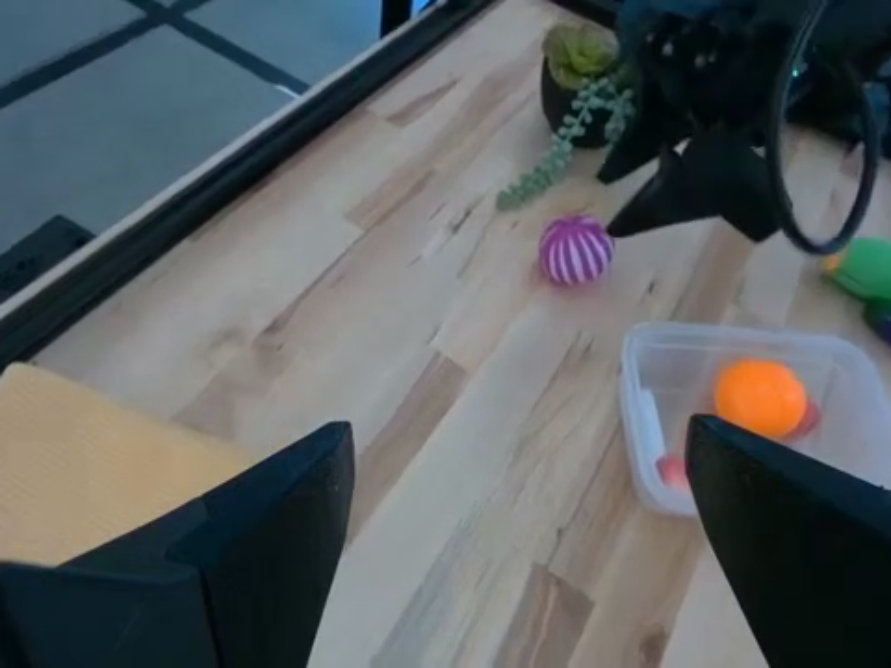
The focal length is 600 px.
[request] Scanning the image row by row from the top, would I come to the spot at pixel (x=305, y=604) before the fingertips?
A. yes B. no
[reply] B. no
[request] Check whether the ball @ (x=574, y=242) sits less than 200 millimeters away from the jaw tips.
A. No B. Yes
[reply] A. No
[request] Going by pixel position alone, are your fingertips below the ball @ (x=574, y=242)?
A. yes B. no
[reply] A. yes
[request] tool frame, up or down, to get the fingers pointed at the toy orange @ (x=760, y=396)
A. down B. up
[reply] A. down
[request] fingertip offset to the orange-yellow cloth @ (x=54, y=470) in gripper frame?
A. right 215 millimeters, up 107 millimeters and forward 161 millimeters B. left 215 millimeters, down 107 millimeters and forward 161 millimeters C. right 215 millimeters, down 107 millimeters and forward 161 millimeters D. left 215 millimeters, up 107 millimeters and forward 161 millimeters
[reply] B. left 215 millimeters, down 107 millimeters and forward 161 millimeters
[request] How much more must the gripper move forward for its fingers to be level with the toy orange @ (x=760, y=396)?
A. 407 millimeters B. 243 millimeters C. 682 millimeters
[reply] B. 243 millimeters
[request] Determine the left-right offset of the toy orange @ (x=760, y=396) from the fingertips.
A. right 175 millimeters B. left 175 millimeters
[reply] A. right 175 millimeters
